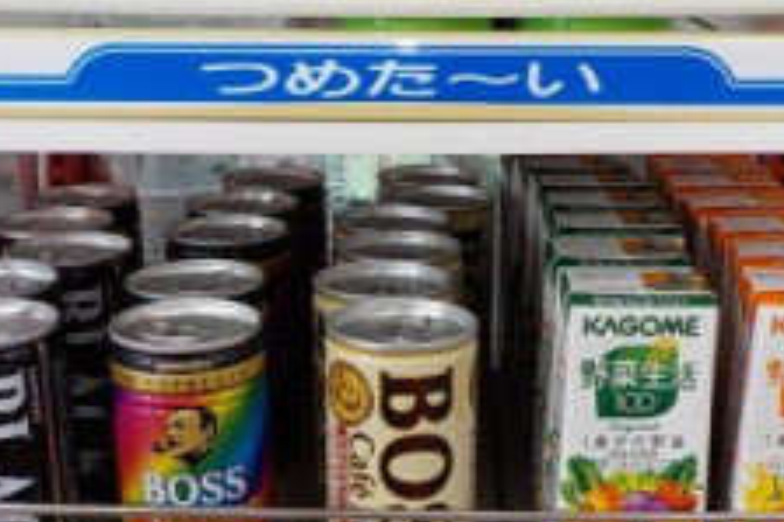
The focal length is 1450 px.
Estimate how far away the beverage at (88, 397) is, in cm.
62.2
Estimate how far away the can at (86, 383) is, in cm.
62.2
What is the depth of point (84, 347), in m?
0.596
